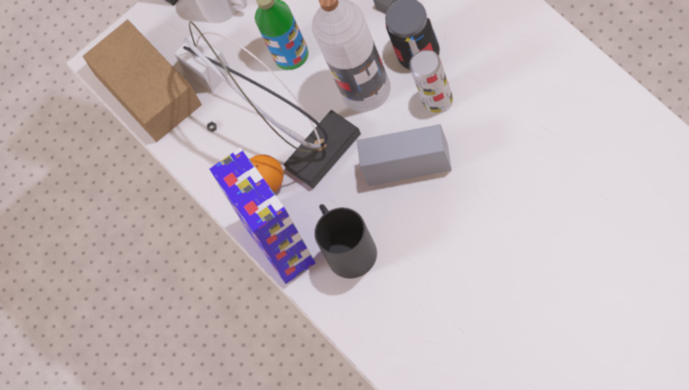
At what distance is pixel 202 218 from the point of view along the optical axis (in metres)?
4.478

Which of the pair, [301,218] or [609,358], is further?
[301,218]

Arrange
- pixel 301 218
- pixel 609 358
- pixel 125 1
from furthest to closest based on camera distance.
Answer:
1. pixel 125 1
2. pixel 301 218
3. pixel 609 358

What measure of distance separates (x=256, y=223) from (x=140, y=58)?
0.503 m

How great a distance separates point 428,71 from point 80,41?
1.560 m

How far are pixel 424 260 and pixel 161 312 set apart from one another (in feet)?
3.771

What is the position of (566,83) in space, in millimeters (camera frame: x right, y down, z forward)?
(378, -190, 3476)

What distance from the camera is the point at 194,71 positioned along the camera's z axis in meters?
3.581

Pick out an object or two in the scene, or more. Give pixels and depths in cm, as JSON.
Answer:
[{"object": "can", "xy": [431, 81], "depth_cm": 340.1}, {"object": "bottle", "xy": [281, 34], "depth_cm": 349.3}]

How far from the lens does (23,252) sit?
14.882 feet

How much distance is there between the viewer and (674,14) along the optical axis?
175.16 inches

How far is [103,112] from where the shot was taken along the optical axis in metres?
4.649

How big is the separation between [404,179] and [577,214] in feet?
0.995

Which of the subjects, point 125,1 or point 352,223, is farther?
point 125,1

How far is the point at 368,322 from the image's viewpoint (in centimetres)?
336.3

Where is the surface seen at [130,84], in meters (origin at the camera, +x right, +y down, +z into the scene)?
(-0.374, -0.194, 3.572)

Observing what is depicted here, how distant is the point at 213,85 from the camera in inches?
141.93

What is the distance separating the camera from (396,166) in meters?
3.415
